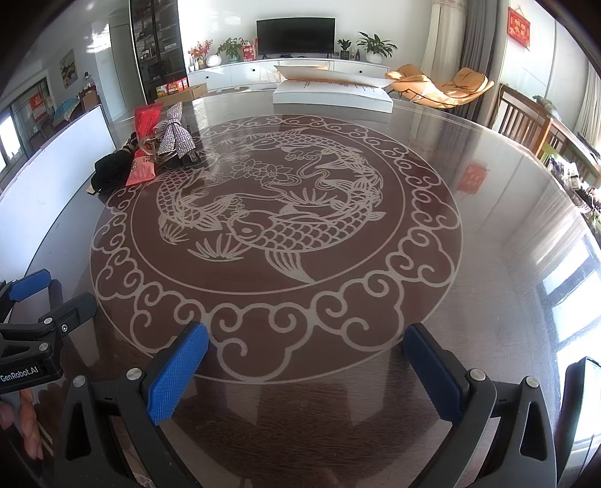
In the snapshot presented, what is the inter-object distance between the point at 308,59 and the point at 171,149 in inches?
105.61

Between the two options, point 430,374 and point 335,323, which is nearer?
point 430,374

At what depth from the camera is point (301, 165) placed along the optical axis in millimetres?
207

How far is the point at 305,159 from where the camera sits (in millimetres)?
215

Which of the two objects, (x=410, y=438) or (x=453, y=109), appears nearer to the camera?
(x=410, y=438)

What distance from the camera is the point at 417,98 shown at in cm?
139.2

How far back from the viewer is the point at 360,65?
184.7cm

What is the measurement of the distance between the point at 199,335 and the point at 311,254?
0.08 meters

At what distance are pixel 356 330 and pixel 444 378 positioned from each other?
5.6cm

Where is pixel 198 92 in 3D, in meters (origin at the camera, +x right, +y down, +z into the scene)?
(-1.272, -1.978, 2.041)

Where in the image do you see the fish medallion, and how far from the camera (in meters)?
(271,211), 0.169 meters

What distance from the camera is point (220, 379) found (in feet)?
0.33

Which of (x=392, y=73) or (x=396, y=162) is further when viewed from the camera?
(x=392, y=73)

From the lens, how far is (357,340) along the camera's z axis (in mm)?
113

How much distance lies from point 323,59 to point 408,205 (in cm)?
272.1

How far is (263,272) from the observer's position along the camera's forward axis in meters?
0.14

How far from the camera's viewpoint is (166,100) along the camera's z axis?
198.3cm

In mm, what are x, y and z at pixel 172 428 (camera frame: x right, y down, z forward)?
(-68, 89, 81)
